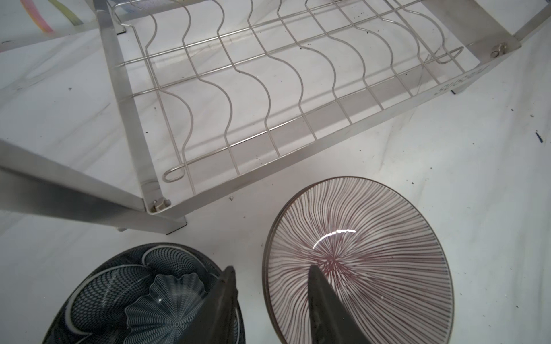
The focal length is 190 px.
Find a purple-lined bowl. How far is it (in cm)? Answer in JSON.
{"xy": [372, 253], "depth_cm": 16.3}
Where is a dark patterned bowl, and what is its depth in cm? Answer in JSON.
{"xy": [143, 297], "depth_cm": 14.9}
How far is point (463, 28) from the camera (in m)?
0.22
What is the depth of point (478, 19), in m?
0.21
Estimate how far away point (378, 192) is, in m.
0.14
